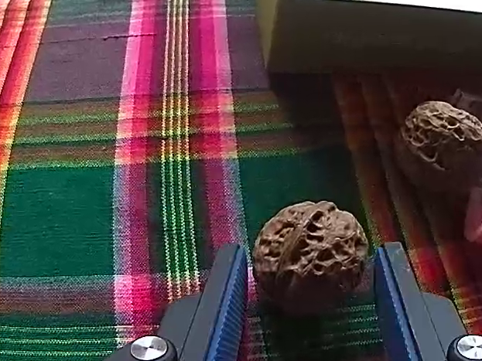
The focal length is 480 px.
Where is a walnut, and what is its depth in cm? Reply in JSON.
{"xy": [311, 257], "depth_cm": 11.0}
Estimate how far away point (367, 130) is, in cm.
16.4
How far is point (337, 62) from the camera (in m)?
0.170
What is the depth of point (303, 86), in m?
0.171
